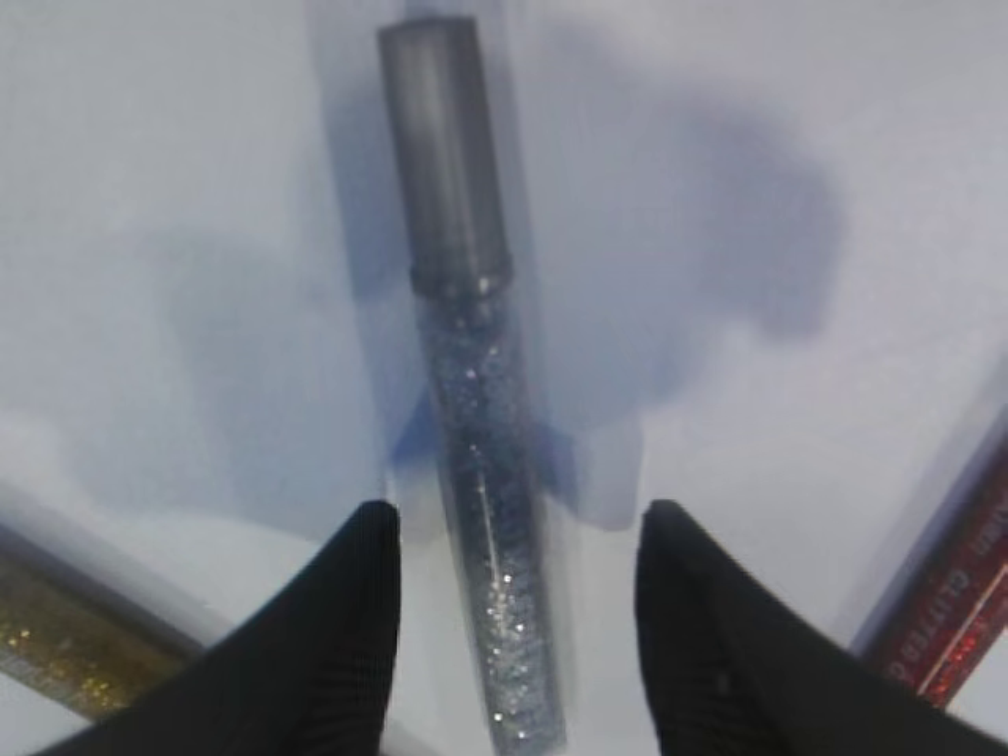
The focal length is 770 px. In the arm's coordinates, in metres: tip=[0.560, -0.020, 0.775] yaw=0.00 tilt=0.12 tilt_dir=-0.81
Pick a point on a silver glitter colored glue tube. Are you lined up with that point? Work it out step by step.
Silver glitter colored glue tube: at (460, 331)
Going straight down, the gripper lands at: (519, 553)
Error right in the image ≈ -0.008 m
Error up in the image ≈ 0.038 m
Image right, in the arm's axes = (cos(yaw), sin(yaw)) = (cos(0.00), sin(0.00)) = (1.000, 0.000)
Image up, in the arm's axes = (-sin(yaw), cos(yaw)) = (0.000, 1.000)
Move = error right * image right + error up * image up = -0.008 * (1.000, 0.000) + 0.038 * (0.000, 1.000) = (-0.008, 0.038) m
New position = tip + move = (0.560, -0.020) + (-0.008, 0.038) = (0.552, 0.018) m
Length of the move = sqrt((-0.008)^2 + 0.038^2) = 0.039 m
Lined up (within 0.02 m)? 0.039 >= 0.02, so no
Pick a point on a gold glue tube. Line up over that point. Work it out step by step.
Gold glue tube: at (55, 638)
Going straight down, the gripper lands at: (519, 553)
Error right in the image ≈ -0.070 m
Error up in the image ≈ -0.009 m
Image right, in the arm's axes = (cos(yaw), sin(yaw)) = (cos(0.00), sin(0.00)) = (1.000, 0.000)
Image up, in the arm's axes = (-sin(yaw), cos(yaw)) = (0.000, 1.000)
Move = error right * image right + error up * image up = -0.070 * (1.000, 0.000) + (-0.009) * (0.000, 1.000) = (-0.070, -0.009) m
New position = tip + move = (0.560, -0.020) + (-0.070, -0.009) = (0.490, -0.029) m
Length of the move = sqrt((-0.070)^2 + (-0.009)^2) = 0.071 m
Lined up before the move (within 0.02 m)? 0.071 >= 0.02, so no
